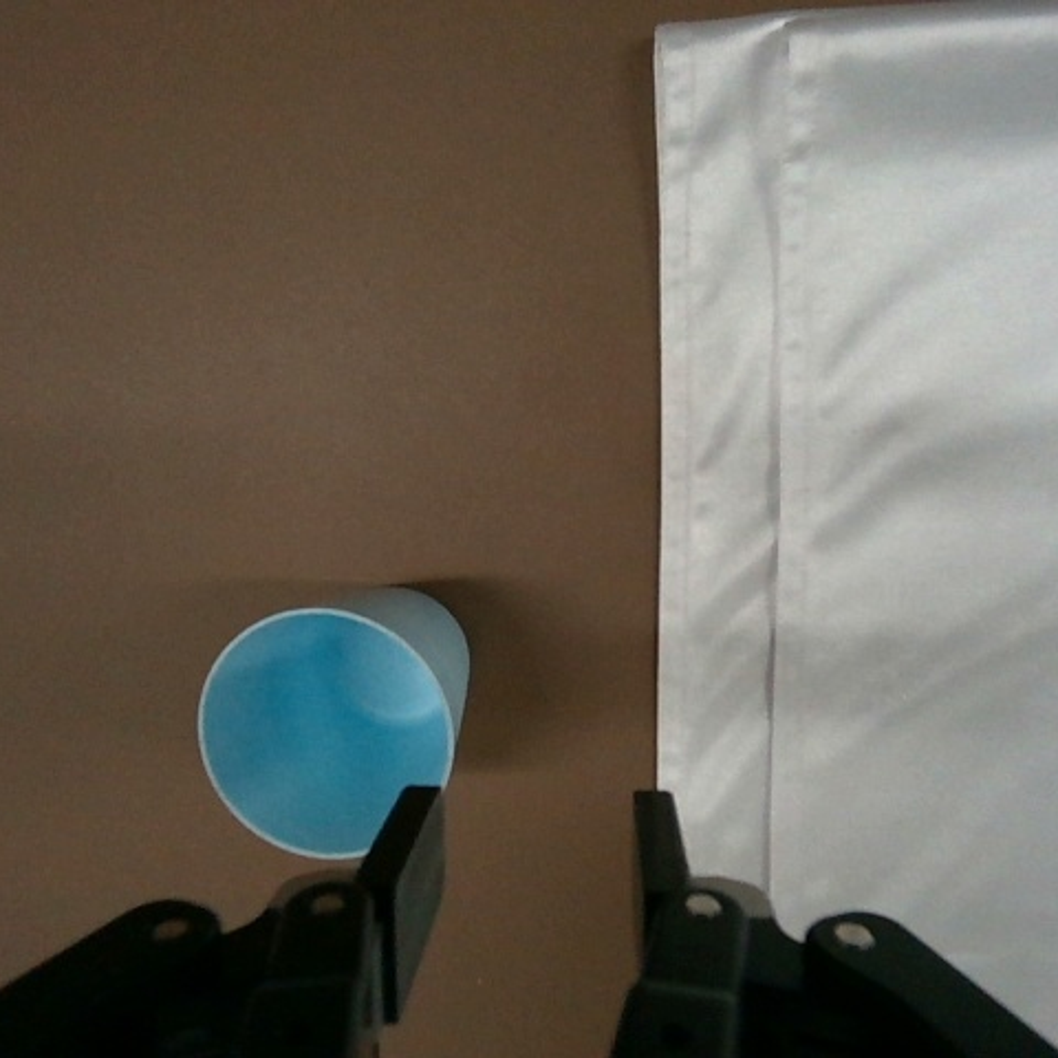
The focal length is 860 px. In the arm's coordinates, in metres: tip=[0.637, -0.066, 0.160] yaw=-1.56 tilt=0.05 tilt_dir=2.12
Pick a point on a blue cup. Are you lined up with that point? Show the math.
Blue cup: pixel (329, 704)
Going straight down, the gripper lands at: (580, 653)
Offset right in the image ≈ -0.094 m
Offset up in the image ≈ -0.016 m
Image right, in the arm's axes = (cos(yaw), sin(yaw)) = (cos(-1.56), sin(-1.56)) = (0.011, -1.000)
Image up, in the arm's axes = (-sin(yaw), cos(yaw)) = (1.000, 0.011)
Move = offset right × image right + offset up × image up = -0.094 × (0.011, -1.000) + (-0.016) × (1.000, 0.011) = (-0.017, 0.094) m
Target = tip + move = (0.637, -0.066) + (-0.017, 0.094) = (0.620, 0.028) m
Distance to move = √((-0.017)² + 0.094²) = 0.096 m
Lined up (within 0.02 m)? 0.096 ≥ 0.02, so no
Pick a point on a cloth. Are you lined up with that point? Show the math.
Cloth: pixel (975, 241)
Going straight down, the gripper lands at: (580, 653)
Offset right in the image ≈ 0.142 m
Offset up in the image ≈ 0.147 m
Image right, in the arm's axes = (cos(yaw), sin(yaw)) = (cos(-1.56), sin(-1.56)) = (0.011, -1.000)
Image up, in the arm's axes = (-sin(yaw), cos(yaw)) = (1.000, 0.011)
Move = offset right × image right + offset up × image up = 0.142 × (0.011, -1.000) + 0.147 × (1.000, 0.011) = (0.149, -0.140) m
Target = tip + move = (0.637, -0.066) + (0.149, -0.140) = (0.786, -0.206) m
Distance to move = √(0.149² + (-0.140)²) = 0.204 m
Lined up (within 0.02 m)? 0.204 ≥ 0.02, so no
